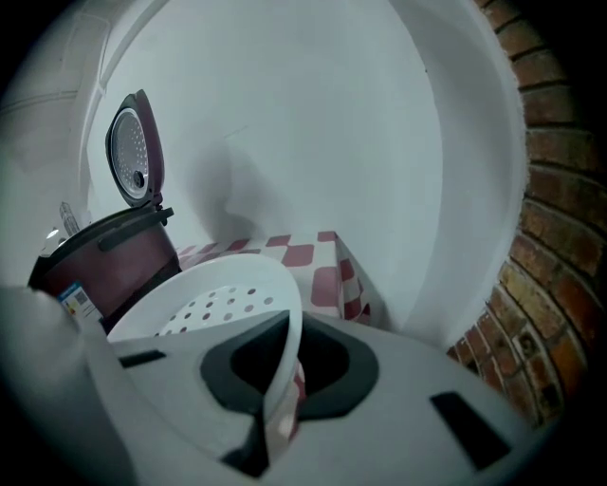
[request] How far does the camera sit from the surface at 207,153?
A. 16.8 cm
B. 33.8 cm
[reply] B
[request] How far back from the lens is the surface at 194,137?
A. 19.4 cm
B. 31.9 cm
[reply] B
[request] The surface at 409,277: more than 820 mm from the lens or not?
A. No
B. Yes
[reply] A
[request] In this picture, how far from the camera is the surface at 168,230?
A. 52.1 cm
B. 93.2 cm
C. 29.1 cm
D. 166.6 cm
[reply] A
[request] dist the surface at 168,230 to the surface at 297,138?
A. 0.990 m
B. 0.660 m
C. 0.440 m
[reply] B
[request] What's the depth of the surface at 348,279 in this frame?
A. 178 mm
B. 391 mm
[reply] B
